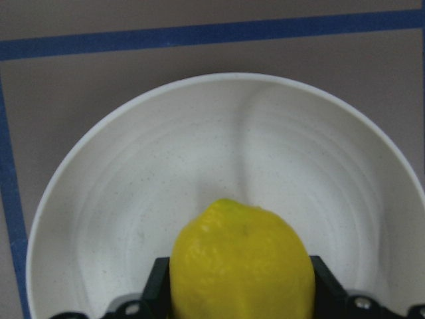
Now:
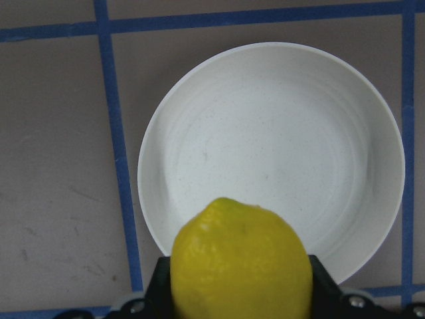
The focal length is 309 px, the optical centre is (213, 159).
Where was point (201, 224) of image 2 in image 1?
moved
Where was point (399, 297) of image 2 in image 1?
out of view
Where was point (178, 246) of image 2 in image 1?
moved
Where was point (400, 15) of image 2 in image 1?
[420, 29]
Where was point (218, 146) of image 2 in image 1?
[160, 222]
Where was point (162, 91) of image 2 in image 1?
[76, 143]
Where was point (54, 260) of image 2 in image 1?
out of view
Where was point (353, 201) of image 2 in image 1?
hidden
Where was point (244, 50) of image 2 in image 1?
[188, 84]
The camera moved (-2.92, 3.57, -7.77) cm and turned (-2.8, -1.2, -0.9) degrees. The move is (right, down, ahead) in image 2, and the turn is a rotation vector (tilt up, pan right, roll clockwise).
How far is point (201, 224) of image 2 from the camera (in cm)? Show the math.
Same point in image 1: it moved, so can't triangulate
Depth ≈ 13.4 cm
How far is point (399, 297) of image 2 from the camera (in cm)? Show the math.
Same point in image 1: out of view, so can't triangulate
Depth ≈ 27.5 cm
